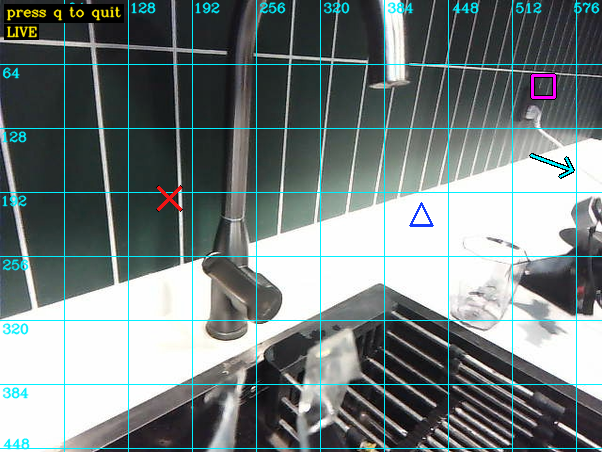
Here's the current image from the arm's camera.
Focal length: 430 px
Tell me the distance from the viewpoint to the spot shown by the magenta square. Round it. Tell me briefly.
Roughly 45 in.
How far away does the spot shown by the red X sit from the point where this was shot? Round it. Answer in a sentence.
I'd say 18 in.
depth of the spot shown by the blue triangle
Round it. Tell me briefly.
Approximately 35 in.
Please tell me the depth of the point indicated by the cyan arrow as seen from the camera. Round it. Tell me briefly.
Roughly 55 in.
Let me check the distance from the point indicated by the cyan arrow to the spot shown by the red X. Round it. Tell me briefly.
Straight line: 54 in.
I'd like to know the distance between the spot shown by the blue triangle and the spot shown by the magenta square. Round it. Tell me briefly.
~23 in
